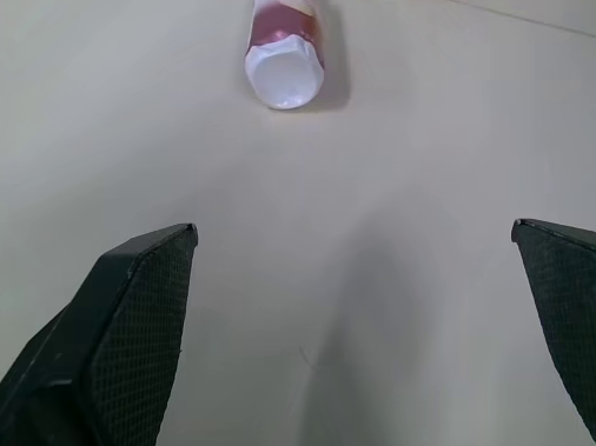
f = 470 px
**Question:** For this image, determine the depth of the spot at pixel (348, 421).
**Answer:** Around 5.2in.

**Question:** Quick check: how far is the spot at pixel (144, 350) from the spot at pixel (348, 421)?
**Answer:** Around 3.2in.

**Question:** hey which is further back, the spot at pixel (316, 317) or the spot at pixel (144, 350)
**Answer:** The spot at pixel (316, 317).

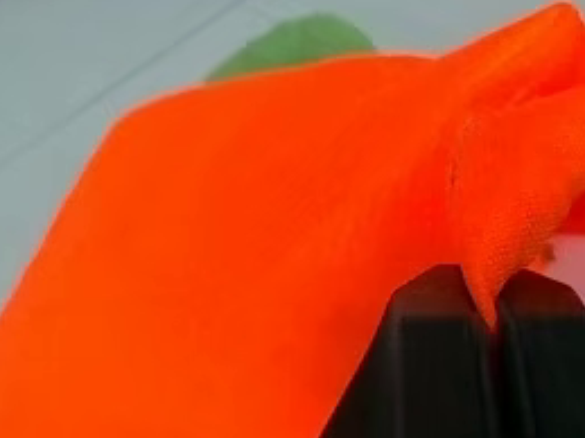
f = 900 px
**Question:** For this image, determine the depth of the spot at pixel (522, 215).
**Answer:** Around 3.6in.

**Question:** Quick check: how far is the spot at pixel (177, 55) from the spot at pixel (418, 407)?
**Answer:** Around 10.3in.

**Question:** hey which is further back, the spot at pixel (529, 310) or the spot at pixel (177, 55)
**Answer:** The spot at pixel (177, 55).

